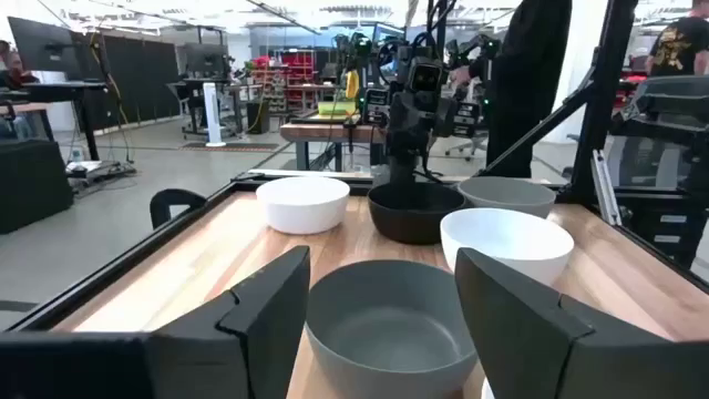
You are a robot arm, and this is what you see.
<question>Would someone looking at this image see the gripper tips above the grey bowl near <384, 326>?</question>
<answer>yes</answer>
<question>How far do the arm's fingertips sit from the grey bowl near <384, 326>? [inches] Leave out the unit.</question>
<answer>11.5</answer>
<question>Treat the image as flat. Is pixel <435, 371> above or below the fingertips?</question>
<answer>below</answer>
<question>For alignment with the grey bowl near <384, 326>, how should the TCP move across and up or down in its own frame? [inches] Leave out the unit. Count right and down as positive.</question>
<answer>(0.7, 7.8)</answer>
